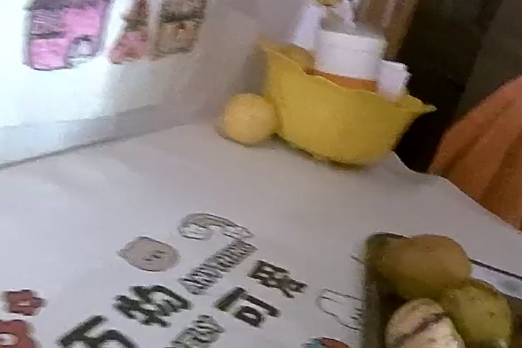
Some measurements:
Input: If the yellow bowl near (345,126) were picked up and set down at the yellow lemon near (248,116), which way would it have moved across the image: left or right?
Output: Left.
Input: Is the yellow lemon wider than 10cm across? Yes or no?
Output: No.
